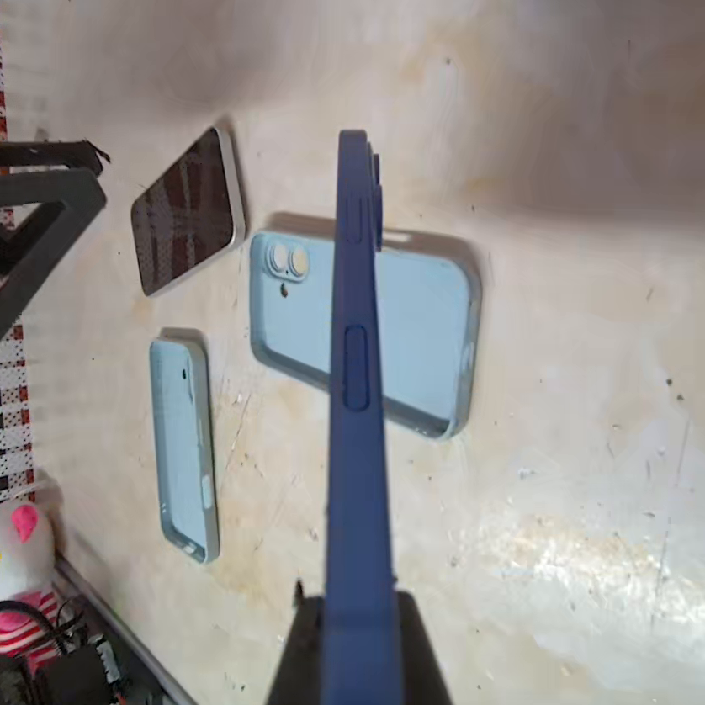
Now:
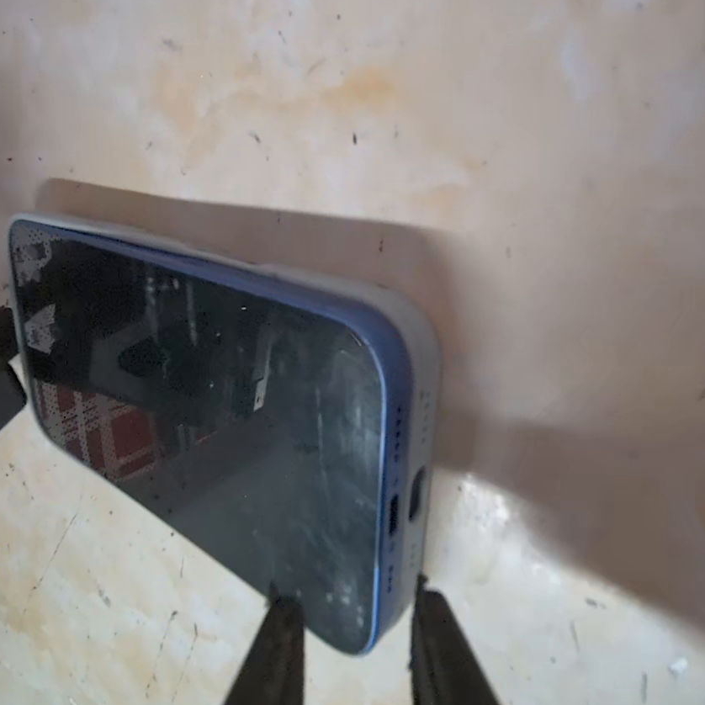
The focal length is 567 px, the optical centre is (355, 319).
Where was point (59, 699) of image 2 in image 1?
[268, 640]
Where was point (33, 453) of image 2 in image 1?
[266, 441]
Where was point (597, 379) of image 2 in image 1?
[601, 302]
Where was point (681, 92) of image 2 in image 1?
[616, 166]
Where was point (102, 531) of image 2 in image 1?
[314, 483]
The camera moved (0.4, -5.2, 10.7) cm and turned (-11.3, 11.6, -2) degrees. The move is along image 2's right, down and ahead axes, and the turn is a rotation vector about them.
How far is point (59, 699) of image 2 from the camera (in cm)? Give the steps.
In image 1: (268, 640)
Lens distortion: small, but non-square pixels can throw off triangulation
Depth ~ 26.7 cm
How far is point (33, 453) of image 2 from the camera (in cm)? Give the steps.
In image 1: (266, 441)
Lens distortion: small, but non-square pixels can throw off triangulation
Depth ~ 22.9 cm
